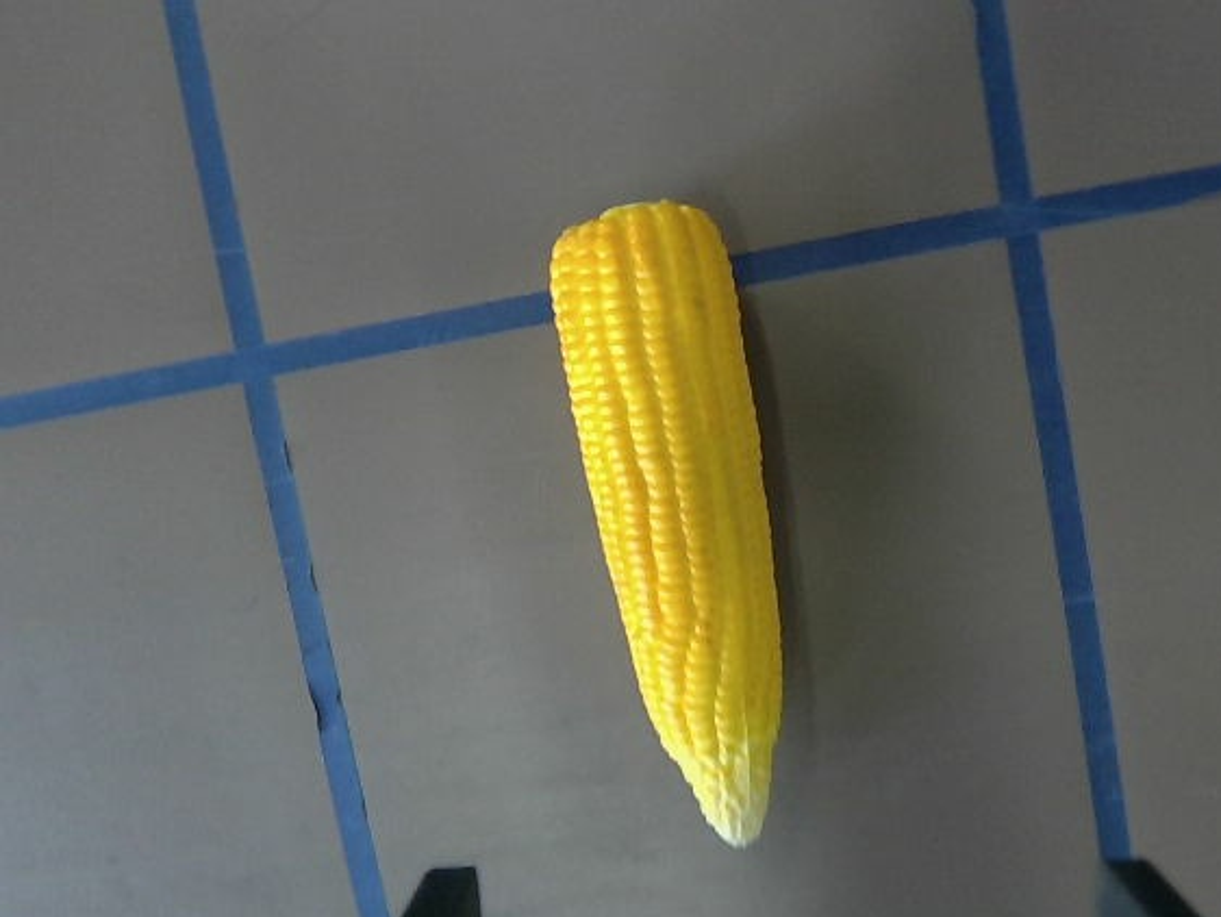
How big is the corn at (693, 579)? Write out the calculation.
Real span ≈ 18.4 cm
Edge pixels: (628, 208), (741, 846)
Span in pixels = √((741 - 628)² + (846 - 208)²) = 648 px
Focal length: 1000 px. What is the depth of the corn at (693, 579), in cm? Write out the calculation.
Distance from the camera = focal length × real span / span in pixels = 1000 × 18.4 / 648 = 28.4 cm
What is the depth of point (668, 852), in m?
0.33
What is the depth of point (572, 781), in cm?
32.4
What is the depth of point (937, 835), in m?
0.32
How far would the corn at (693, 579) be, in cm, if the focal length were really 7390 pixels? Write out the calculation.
Distance from the camera = focal length × real span / span in pixels = 7390 × 18.4 / 648 = 209.8 cm
